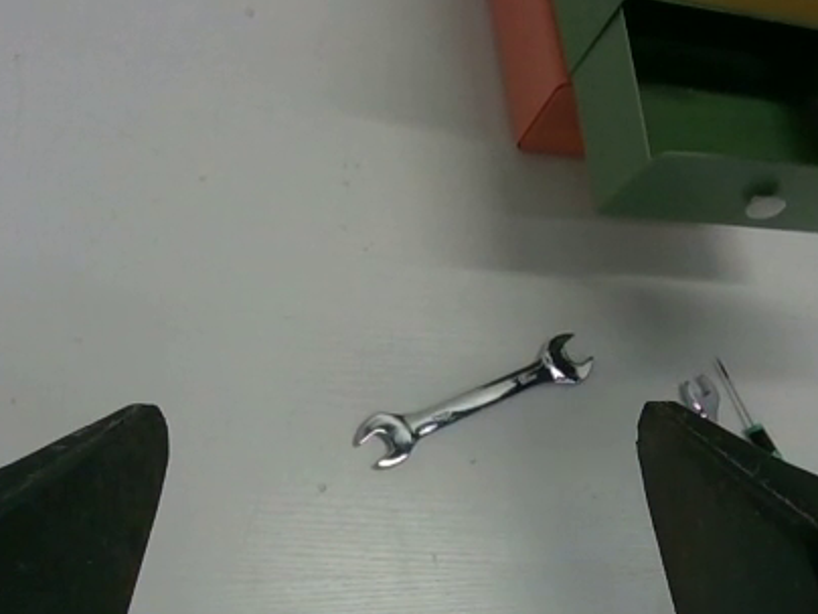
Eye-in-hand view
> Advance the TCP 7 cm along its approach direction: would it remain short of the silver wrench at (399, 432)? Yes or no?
yes
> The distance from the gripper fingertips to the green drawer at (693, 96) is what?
The Euclidean distance from the gripper fingertips to the green drawer at (693, 96) is 40.4 cm.
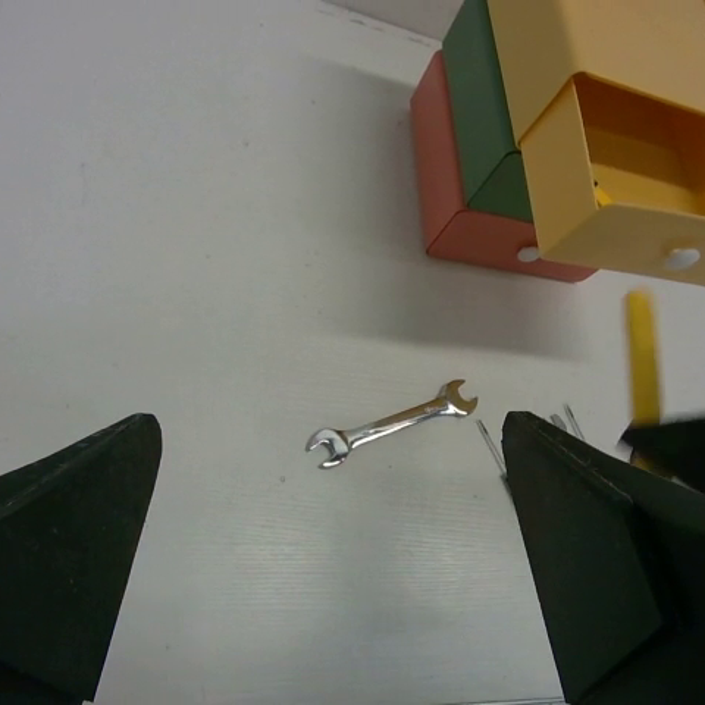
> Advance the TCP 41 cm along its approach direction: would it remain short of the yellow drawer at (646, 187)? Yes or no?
no
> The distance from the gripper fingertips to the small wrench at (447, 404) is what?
The Euclidean distance from the gripper fingertips to the small wrench at (447, 404) is 33.7 cm.
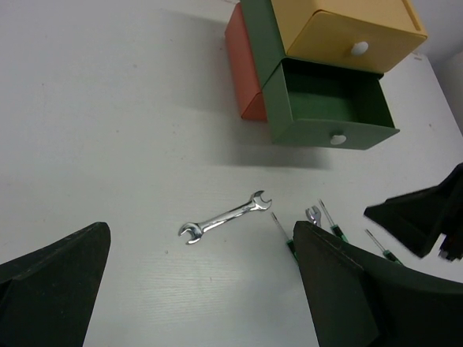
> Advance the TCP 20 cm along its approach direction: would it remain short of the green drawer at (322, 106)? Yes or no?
yes
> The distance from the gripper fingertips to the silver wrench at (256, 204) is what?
The Euclidean distance from the gripper fingertips to the silver wrench at (256, 204) is 32.1 cm.
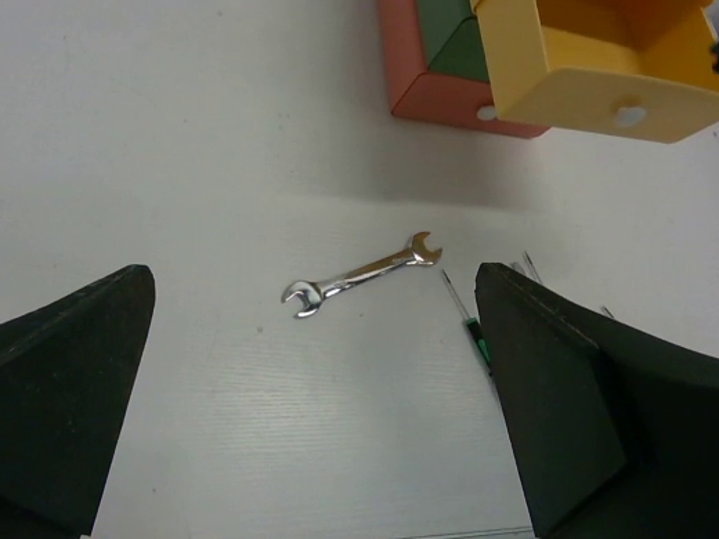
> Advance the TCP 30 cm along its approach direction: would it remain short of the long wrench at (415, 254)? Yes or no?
no
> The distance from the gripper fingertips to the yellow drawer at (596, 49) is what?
The Euclidean distance from the gripper fingertips to the yellow drawer at (596, 49) is 41.0 cm.
